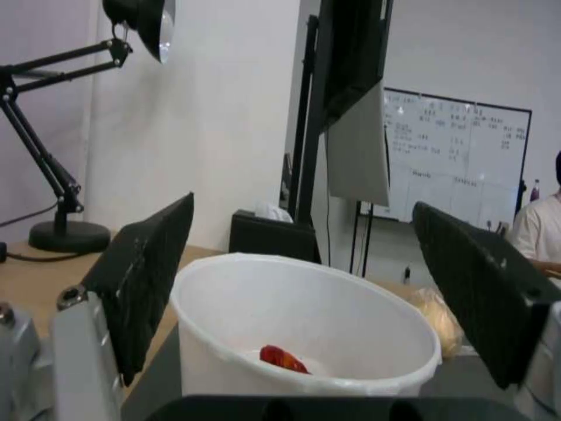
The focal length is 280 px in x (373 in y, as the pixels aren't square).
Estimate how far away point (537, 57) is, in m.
2.75
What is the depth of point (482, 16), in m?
2.73
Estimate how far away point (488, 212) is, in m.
2.83
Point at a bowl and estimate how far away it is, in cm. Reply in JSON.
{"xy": [304, 328], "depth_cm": 34.8}
